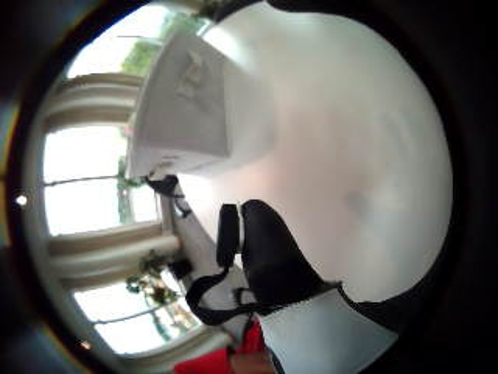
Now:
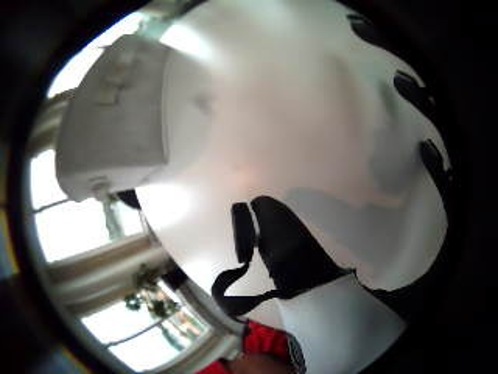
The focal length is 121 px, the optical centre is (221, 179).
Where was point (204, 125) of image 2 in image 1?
[266, 132]
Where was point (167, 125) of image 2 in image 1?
[230, 125]
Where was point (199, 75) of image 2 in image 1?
[263, 93]
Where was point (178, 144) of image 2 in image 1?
[240, 141]
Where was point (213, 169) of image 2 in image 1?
[271, 163]
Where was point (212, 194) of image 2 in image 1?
[267, 180]
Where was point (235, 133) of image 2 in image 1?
[290, 141]
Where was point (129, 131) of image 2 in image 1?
[206, 125]
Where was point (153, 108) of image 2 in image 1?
[220, 110]
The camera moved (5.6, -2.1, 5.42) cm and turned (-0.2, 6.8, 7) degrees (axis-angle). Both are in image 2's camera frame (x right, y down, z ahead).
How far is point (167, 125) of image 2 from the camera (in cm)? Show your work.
Same point in image 1: (230, 125)
Lens distortion: too large to triangulate
Depth ~ 15.4 cm
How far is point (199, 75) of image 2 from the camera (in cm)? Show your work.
Same point in image 1: (263, 93)
Lens distortion: too large to triangulate
Depth ~ 11.4 cm
